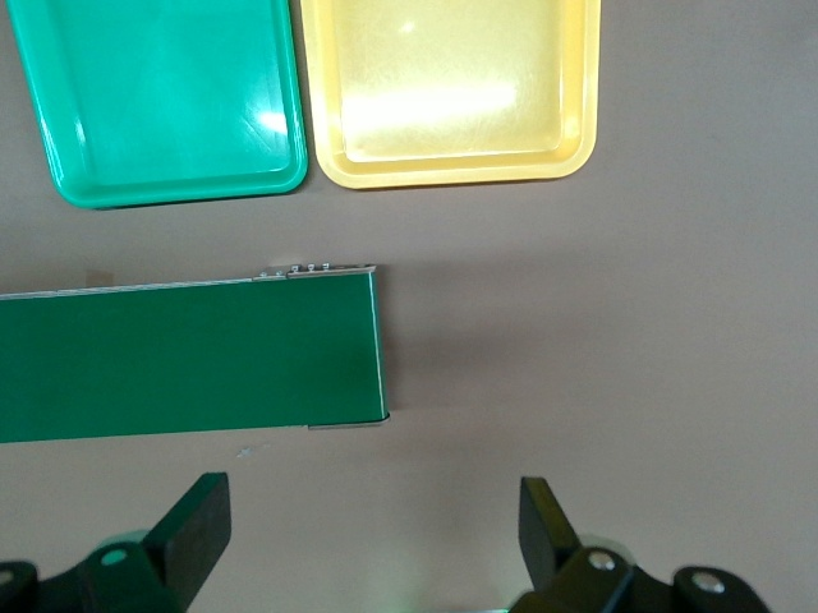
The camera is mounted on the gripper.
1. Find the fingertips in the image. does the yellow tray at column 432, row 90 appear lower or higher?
higher
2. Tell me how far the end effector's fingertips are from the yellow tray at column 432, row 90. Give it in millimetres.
418
